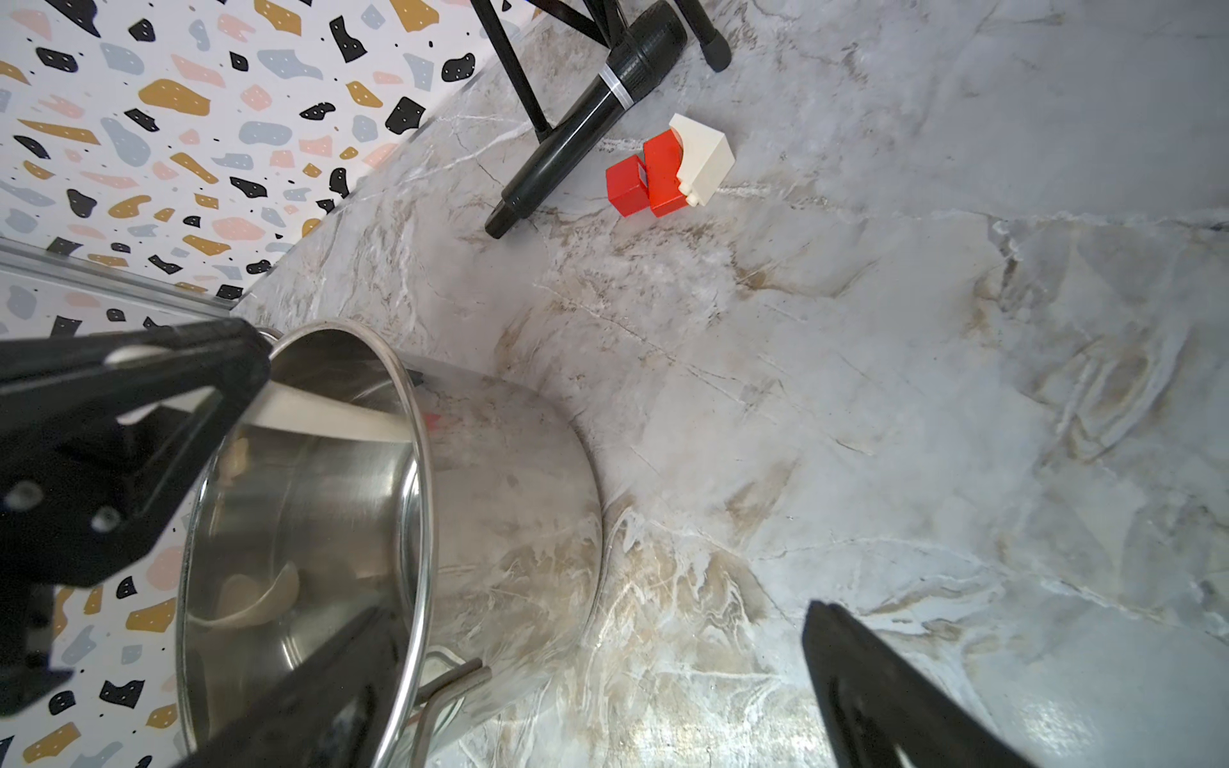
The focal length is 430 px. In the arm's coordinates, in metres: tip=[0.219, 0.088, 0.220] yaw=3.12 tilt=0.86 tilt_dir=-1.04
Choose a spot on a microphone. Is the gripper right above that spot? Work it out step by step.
Microphone: pixel (642, 57)
Where the gripper would land: (780, 542)
Error right in the picture ≈ -0.068 m
Error up in the picture ≈ 0.343 m
Picture right, in the arm's axes = (cos(yaw), sin(yaw)) = (cos(3.12), sin(3.12)) = (-1.000, 0.022)
Picture up, in the arm's axes = (-sin(yaw), cos(yaw)) = (-0.022, -1.000)
Move = error right × picture right + error up × picture up = -0.068 × (-1.000, 0.022) + 0.343 × (-0.022, -1.000) = (0.060, -0.344) m
Target = tip + move = (0.219, 0.088) + (0.060, -0.344) = (0.279, -0.256) m
Distance to move = √(0.060² + (-0.344)²) = 0.349 m
Lined up (within 0.02 m)? 0.349 ≥ 0.02, so no
